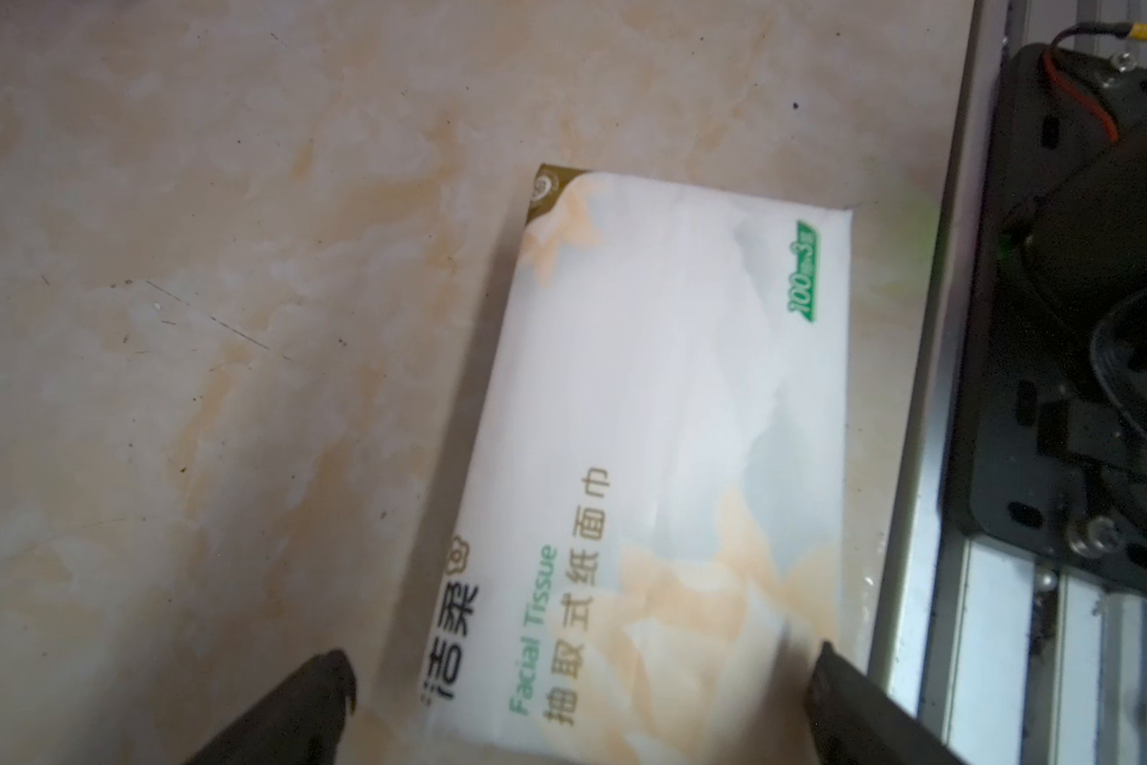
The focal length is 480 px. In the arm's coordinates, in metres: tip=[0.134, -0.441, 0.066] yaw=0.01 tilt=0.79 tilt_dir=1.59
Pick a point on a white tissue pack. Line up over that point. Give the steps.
White tissue pack: pixel (637, 607)
Where the gripper would land: (571, 680)
Offset right in the image ≈ 0.013 m
Offset up in the image ≈ 0.013 m
Image right, in the arm's axes = (cos(yaw), sin(yaw)) = (cos(0.01), sin(0.01)) = (1.000, 0.010)
Image up, in the arm's axes = (-sin(yaw), cos(yaw)) = (-0.010, 1.000)
Move = offset right * image right + offset up * image up = 0.013 * (1.000, 0.010) + 0.013 * (-0.010, 1.000) = (0.013, 0.013) m
Target = tip + move = (0.134, -0.441) + (0.013, 0.013) = (0.147, -0.428) m
Distance to move = sqrt(0.013^2 + 0.013^2) = 0.018 m
Already lined up (within 0.02 m)? 0.018 < 0.02, so yes
